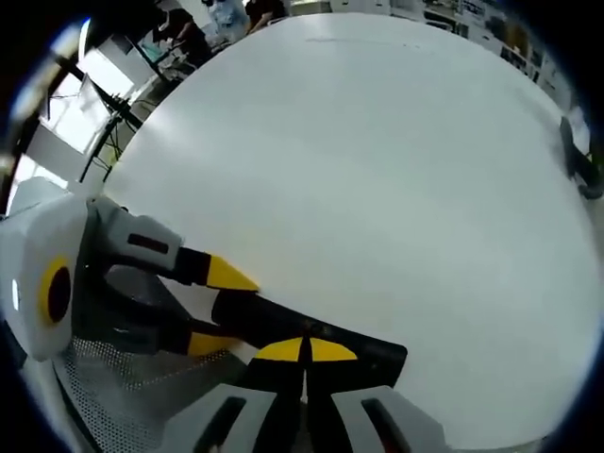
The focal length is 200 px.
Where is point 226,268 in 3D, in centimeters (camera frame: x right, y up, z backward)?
(-5.0, -1.7, -12.3)

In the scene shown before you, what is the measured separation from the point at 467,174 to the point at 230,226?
0.780 feet

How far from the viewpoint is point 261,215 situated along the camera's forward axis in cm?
17.4

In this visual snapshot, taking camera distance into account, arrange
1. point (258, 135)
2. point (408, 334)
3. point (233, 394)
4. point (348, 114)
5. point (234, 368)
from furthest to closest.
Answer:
1. point (258, 135)
2. point (348, 114)
3. point (234, 368)
4. point (408, 334)
5. point (233, 394)

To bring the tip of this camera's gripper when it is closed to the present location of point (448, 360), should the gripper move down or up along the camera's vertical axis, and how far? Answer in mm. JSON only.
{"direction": "down", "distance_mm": 36}

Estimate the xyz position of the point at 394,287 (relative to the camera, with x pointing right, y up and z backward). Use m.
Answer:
(0.066, -0.032, -0.131)

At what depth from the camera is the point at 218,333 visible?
4.93 inches

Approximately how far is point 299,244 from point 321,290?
0.04m

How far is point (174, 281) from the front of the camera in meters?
0.18

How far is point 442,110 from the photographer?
6.27 inches

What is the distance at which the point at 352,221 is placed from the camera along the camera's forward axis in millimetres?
152

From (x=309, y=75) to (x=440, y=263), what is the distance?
31.2cm

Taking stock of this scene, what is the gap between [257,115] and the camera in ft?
0.73

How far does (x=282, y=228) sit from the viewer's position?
165mm

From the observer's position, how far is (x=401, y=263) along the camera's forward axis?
13.4 centimetres

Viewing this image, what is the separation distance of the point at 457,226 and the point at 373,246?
3.09 inches

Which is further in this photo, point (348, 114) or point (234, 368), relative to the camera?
point (348, 114)

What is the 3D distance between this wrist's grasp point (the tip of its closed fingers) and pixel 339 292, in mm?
28

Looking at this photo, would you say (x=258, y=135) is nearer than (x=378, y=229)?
No

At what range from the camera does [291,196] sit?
17.2cm

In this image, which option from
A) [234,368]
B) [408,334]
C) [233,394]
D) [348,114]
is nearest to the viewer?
[233,394]

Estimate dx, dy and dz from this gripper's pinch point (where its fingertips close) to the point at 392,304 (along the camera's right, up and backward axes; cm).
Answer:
(5.3, 1.1, -0.1)

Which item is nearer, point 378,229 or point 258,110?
point 378,229

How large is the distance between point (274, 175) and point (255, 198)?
0.097 ft

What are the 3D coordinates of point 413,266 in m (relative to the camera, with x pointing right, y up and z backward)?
(0.082, -0.017, -0.131)

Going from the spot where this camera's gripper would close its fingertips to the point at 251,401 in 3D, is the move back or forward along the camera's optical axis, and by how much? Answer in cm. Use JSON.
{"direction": "back", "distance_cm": 8.1}

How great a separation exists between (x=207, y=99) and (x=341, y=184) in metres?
0.35
